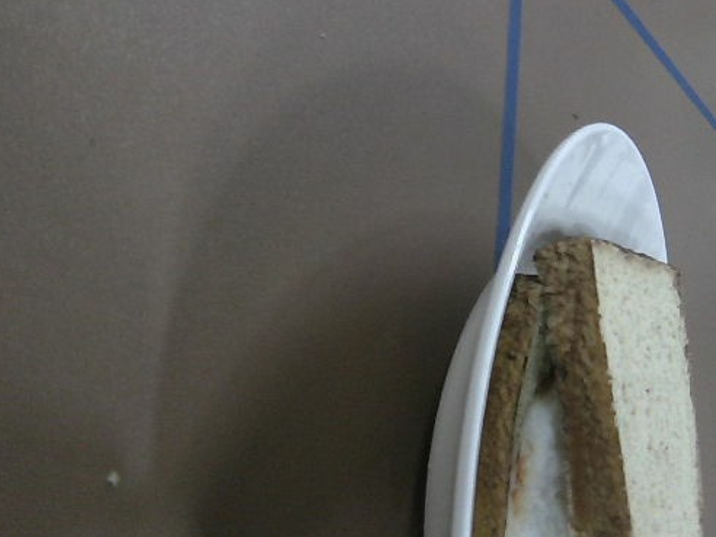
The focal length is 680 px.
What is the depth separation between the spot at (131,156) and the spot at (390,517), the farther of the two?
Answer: approximately 5.5 centimetres
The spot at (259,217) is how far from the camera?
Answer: approximately 17.3 centimetres
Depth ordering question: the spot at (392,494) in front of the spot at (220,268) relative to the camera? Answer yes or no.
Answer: no
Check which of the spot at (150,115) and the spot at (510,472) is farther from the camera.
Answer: the spot at (510,472)
